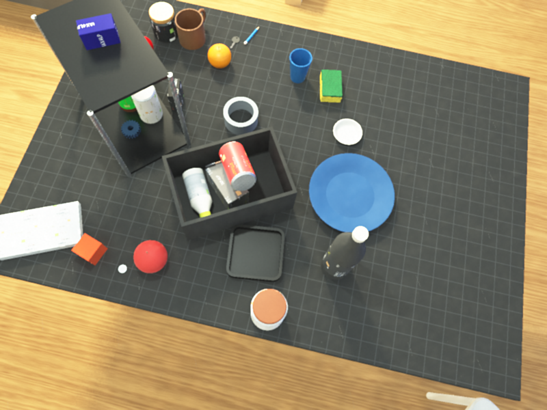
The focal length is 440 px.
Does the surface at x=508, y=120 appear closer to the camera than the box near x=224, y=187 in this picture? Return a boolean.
False
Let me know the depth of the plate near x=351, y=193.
Around 4.1 ft
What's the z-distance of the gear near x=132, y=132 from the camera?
Around 4.2 ft
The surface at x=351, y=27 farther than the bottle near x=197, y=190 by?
Around 4.6 ft
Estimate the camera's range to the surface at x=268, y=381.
Around 6.2 ft
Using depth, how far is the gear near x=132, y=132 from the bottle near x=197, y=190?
Around 0.9 ft
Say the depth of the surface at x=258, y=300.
Around 3.3 ft
